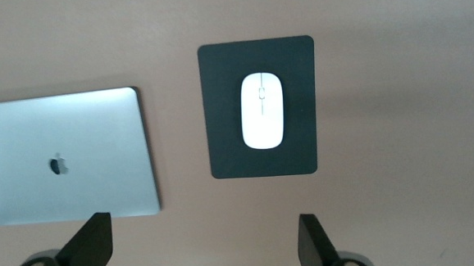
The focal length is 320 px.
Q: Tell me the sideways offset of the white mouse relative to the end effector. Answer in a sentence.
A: For the fingers to line up with the white mouse, the hand should shift 6.0 centimetres right.
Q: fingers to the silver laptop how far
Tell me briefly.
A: Distance from the fingertips to the silver laptop: 42.4 centimetres.
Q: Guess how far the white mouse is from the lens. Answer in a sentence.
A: In this image, the depth of the white mouse is roughly 43.9 centimetres.
